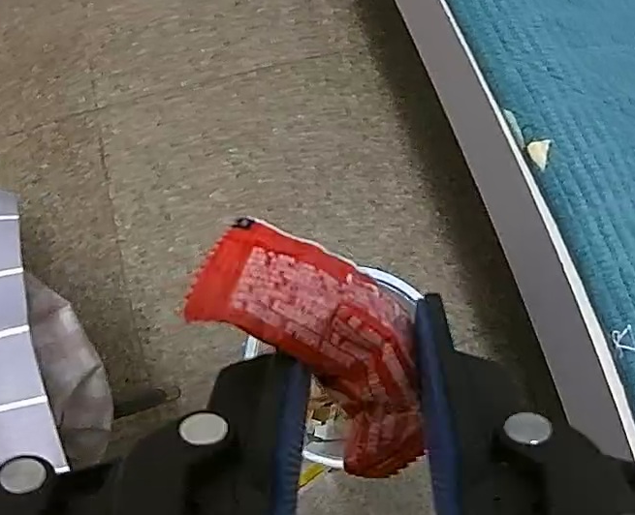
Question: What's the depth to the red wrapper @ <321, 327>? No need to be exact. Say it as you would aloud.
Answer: four inches

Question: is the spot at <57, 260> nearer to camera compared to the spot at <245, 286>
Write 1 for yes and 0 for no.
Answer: 0

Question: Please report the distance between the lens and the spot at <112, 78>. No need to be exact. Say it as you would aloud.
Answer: forty-two inches

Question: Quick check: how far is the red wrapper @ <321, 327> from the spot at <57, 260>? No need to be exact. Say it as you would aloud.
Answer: thirty-nine inches

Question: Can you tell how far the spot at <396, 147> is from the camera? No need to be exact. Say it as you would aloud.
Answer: forty-two inches

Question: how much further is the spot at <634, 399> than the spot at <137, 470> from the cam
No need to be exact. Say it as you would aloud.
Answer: eighteen inches

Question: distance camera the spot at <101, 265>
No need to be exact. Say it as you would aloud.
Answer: thirty-eight inches

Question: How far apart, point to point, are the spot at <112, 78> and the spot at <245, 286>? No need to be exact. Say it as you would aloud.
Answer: forty-three inches

